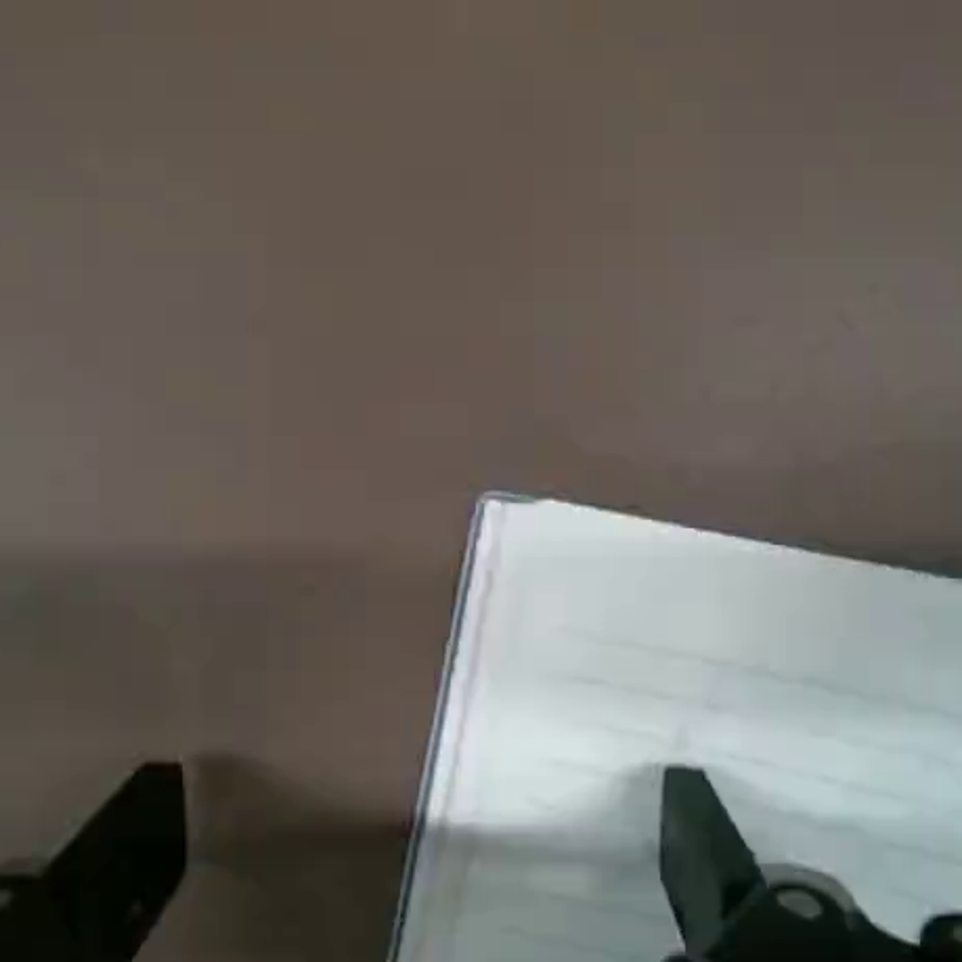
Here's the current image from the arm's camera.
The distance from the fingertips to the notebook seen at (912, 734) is 3.5 in.
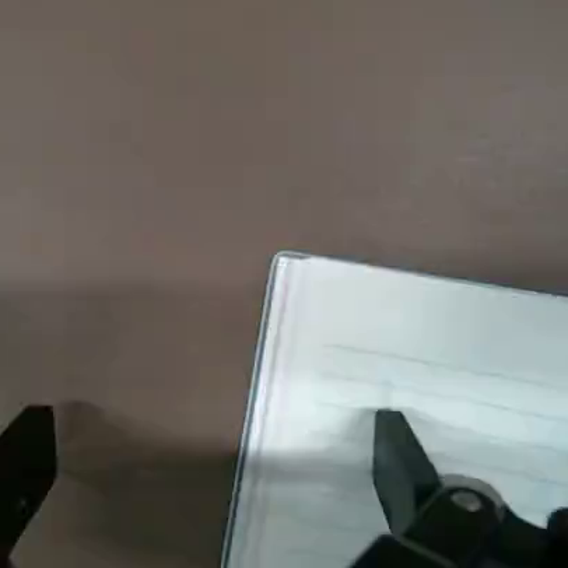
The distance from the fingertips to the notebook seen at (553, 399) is 3.5 in.
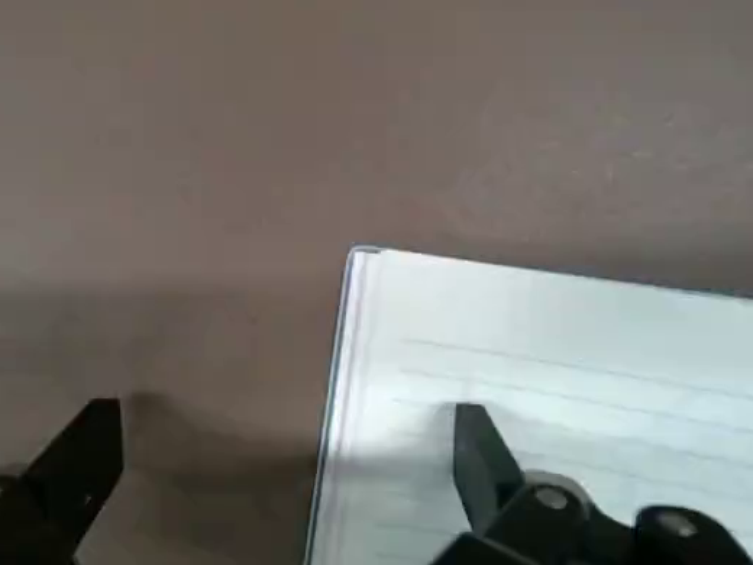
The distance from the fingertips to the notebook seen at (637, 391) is 3.5 in.
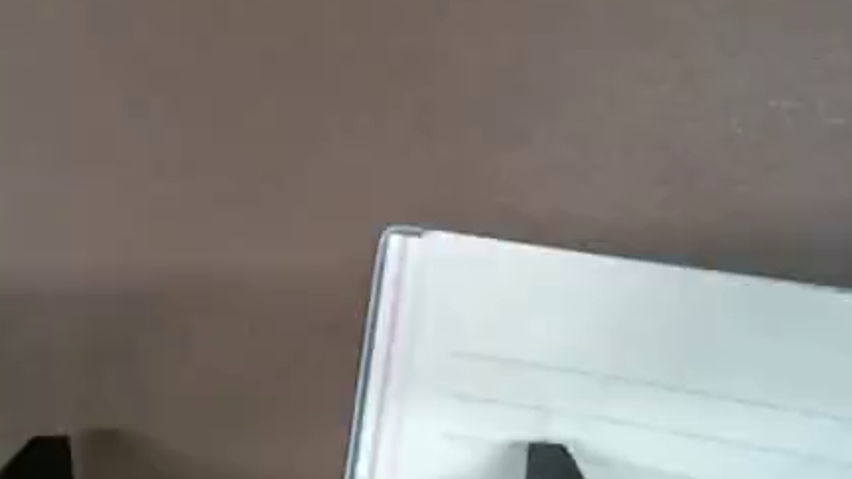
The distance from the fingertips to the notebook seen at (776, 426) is 3.5 in.
